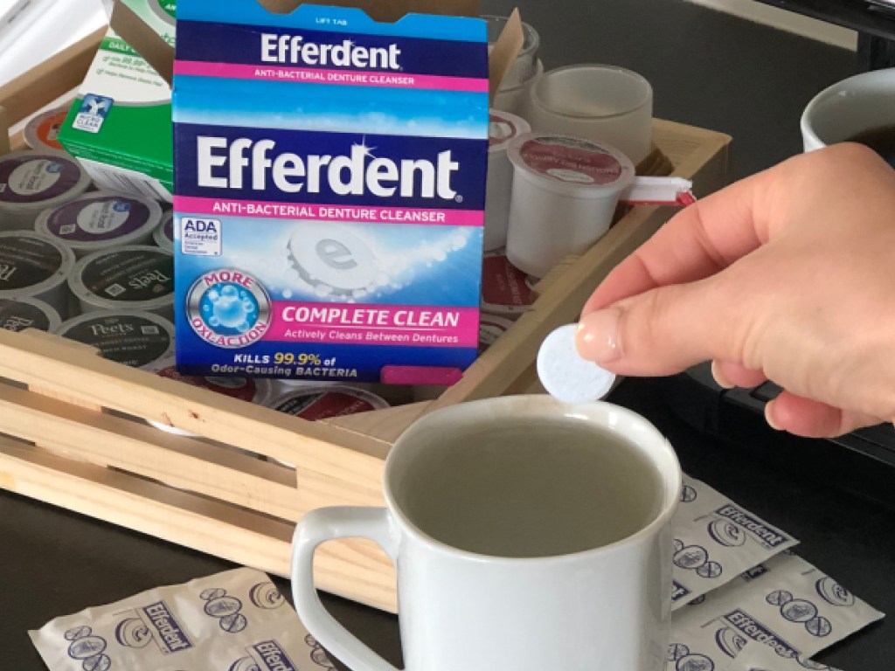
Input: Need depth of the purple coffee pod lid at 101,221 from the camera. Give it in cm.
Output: 76.5 centimeters
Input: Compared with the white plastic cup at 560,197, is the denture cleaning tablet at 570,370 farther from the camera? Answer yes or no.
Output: no
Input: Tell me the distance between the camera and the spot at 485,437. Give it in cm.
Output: 57.9 centimeters
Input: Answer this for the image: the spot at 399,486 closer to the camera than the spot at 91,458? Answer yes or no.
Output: yes
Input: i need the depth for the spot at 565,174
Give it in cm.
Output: 72.7 centimeters
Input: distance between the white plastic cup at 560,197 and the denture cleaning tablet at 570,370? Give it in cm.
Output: 15.3 centimeters
